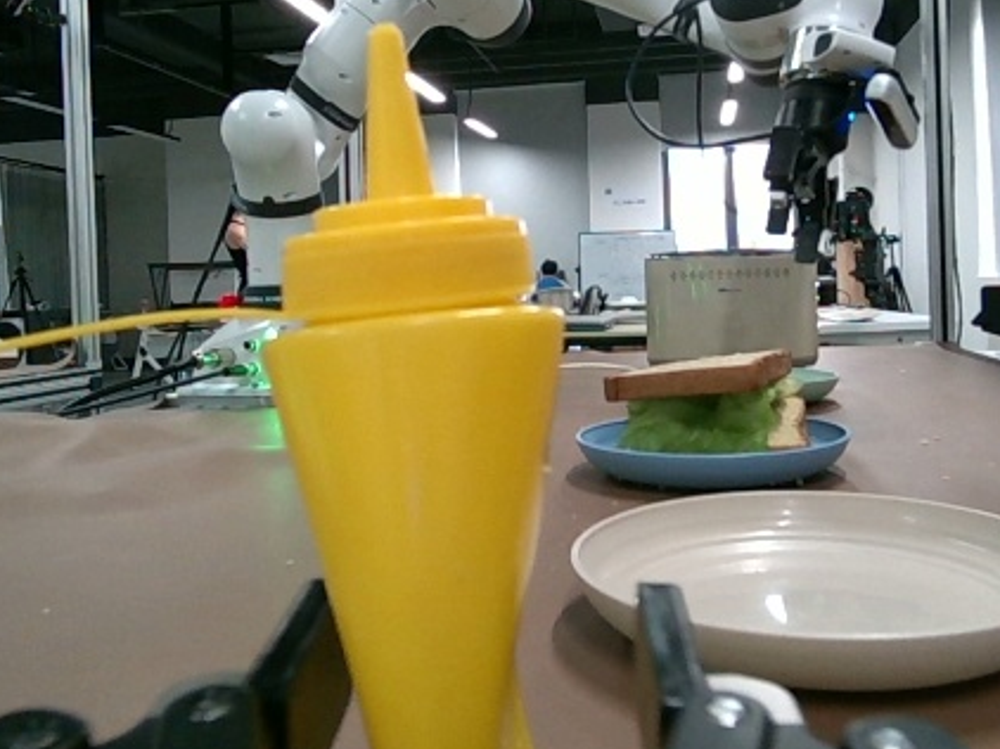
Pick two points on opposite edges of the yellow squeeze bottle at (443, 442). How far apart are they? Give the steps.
Actual size ≈ 3.5 cm
Opposite edges: (287, 442), (543, 443)
Apparent size = √((543 − 287)² + (443 − 442)²) = 256 px
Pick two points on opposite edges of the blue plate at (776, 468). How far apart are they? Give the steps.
Actual size ≈ 16.9 cm
Opposite edges: (586, 456), (840, 453)
Apparent size = √((840 − 586)² + (456 − 453)²) = 254 px
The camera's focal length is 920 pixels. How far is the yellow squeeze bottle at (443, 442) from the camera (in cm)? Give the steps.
Depth = focal length × actual size / apparent size = 920 × 3.5 / 256 = 12.6 cm
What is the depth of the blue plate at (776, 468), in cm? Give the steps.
Depth = focal length × actual size / apparent size = 920 × 16.9 / 254 = 61.2 cm
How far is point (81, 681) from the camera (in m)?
0.323
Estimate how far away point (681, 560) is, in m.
0.416
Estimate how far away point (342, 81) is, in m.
1.191
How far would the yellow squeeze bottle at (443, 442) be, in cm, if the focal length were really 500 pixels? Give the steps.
Depth = focal length × actual size / apparent size = 500 × 3.5 / 256 = 6.8 cm
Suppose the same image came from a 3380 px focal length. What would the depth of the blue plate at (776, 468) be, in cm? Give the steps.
Depth = focal length × actual size / apparent size = 3380 × 16.9 / 254 = 224.9 cm
